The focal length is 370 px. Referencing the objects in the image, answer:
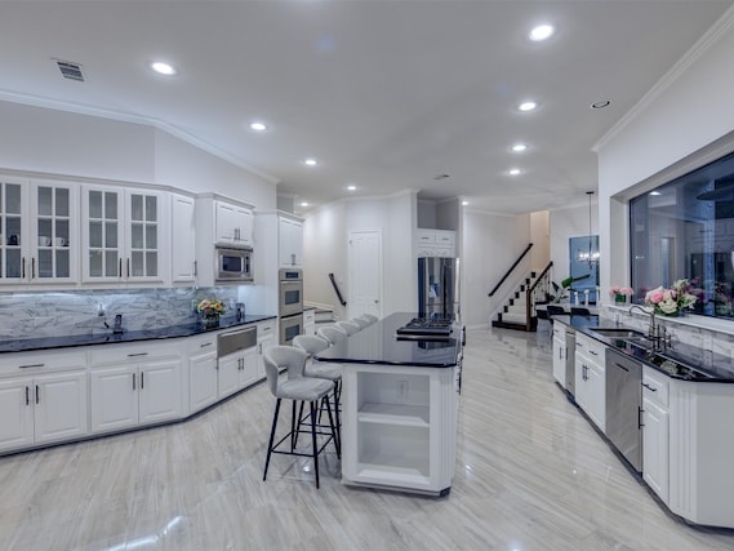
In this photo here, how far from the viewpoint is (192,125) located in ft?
13.7

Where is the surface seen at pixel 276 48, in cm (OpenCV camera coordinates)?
(-66, -168, 273)

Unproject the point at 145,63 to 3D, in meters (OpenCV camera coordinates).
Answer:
(-1.74, -1.67, 2.96)

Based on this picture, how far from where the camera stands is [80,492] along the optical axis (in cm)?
266

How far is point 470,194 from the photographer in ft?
25.3

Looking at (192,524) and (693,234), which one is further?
(693,234)

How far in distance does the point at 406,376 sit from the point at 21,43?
12.2ft

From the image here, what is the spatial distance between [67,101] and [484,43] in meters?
3.90

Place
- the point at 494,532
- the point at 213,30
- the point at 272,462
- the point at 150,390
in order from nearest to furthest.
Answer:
the point at 494,532
the point at 213,30
the point at 272,462
the point at 150,390

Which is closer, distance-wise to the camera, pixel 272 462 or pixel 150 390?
pixel 272 462

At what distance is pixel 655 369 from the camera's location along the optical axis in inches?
89.8

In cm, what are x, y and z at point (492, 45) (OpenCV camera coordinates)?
(92, -168, 264)

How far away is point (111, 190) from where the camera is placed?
148 inches

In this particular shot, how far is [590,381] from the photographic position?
11.4 feet

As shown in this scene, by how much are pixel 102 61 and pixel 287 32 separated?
1560 mm

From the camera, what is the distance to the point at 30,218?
342 cm

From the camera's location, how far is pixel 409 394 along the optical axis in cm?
284

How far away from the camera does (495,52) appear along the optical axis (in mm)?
2709

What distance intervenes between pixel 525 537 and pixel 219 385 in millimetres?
3420

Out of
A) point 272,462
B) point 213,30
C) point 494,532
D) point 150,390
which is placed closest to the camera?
point 494,532

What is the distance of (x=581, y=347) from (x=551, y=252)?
6.66 metres

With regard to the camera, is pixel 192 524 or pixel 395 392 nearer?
pixel 192 524

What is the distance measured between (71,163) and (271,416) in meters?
3.27
